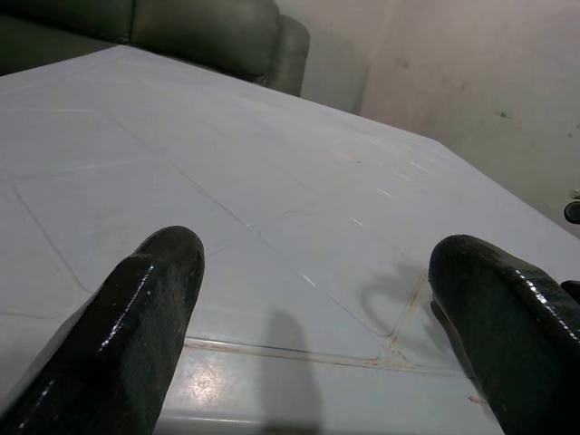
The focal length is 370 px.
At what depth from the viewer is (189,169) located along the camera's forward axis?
0.302 metres

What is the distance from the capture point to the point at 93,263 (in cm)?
17.2

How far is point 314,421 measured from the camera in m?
0.138

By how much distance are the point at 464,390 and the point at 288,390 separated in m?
0.093

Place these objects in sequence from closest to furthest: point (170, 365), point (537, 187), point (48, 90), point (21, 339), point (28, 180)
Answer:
point (170, 365) < point (21, 339) < point (28, 180) < point (48, 90) < point (537, 187)

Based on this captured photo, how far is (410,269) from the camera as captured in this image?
0.270 m

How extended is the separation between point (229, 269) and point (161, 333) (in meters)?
0.131

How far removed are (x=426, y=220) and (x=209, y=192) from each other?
0.226 meters

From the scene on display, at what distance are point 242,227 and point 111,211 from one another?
0.080 m

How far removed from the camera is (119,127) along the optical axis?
0.330 metres

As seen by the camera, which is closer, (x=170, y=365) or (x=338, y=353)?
(x=170, y=365)

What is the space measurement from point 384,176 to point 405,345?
31.7 centimetres

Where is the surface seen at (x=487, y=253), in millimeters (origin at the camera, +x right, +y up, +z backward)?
(43, -7, -83)

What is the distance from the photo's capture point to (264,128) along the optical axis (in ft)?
1.626

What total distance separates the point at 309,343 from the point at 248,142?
0.951ft

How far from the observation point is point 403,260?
28.0 centimetres

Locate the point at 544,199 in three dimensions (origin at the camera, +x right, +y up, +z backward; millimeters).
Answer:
(579, 49, -846)

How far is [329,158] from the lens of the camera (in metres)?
0.469

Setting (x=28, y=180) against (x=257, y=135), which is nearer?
(x=28, y=180)

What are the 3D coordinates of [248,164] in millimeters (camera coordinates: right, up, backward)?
(-44, 54, -355)

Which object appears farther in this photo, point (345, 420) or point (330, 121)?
point (330, 121)

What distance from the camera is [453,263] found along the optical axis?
0.091m

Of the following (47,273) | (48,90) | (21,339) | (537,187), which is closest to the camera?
(21,339)
